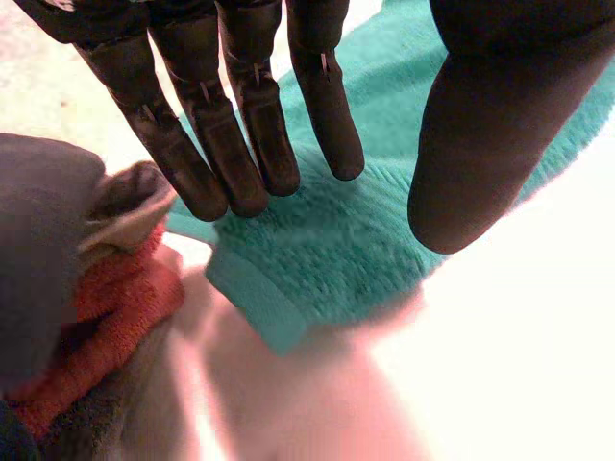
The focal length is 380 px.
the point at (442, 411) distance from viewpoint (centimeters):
15.5
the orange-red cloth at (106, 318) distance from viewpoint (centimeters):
17.1
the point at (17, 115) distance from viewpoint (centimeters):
51.5
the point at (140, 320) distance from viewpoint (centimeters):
17.4
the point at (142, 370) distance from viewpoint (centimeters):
17.3
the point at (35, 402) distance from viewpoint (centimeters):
14.1
